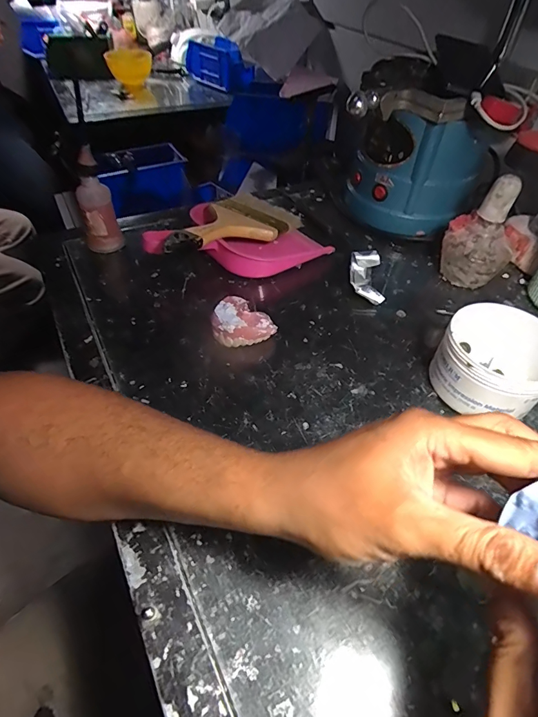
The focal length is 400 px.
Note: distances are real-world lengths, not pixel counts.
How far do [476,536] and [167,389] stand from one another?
267 mm

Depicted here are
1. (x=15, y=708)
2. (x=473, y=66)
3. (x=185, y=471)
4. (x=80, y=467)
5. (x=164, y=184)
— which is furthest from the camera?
(x=164, y=184)

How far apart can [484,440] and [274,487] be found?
10.1cm

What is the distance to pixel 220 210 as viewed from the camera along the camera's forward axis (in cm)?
49.0

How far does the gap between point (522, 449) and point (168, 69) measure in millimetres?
1316

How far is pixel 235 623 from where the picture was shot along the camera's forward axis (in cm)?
24.2

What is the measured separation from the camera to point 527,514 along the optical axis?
17.7 centimetres

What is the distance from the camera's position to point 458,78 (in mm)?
548

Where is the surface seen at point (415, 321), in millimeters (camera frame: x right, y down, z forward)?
(159, -40, 436)

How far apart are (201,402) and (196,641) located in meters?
0.170

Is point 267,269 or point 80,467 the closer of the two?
point 80,467

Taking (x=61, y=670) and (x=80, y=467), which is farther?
(x=61, y=670)

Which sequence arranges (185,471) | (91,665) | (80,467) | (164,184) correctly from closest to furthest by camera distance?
(185,471)
(80,467)
(91,665)
(164,184)

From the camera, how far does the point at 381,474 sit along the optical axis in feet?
0.592

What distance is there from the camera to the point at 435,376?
0.364 metres

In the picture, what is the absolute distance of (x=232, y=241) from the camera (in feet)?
1.564

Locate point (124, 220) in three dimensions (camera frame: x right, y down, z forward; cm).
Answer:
(-20.0, -19.1, 55.9)

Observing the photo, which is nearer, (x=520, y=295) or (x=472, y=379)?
(x=472, y=379)

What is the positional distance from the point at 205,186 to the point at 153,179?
105mm

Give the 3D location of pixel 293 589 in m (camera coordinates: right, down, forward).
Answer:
(0.015, 0.147, 0.255)

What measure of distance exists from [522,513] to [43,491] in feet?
0.871

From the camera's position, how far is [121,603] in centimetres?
48.2

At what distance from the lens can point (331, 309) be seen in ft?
1.445
